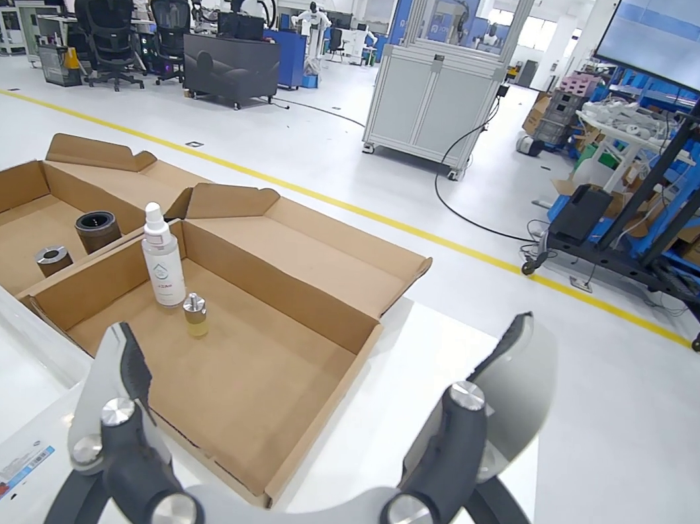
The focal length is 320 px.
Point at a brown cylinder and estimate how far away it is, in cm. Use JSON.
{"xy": [98, 228], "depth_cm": 41.8}
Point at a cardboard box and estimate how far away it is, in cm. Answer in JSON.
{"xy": [295, 287], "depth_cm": 41.1}
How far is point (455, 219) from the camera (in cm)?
214.5
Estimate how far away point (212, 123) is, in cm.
294.8
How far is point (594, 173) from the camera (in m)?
2.12
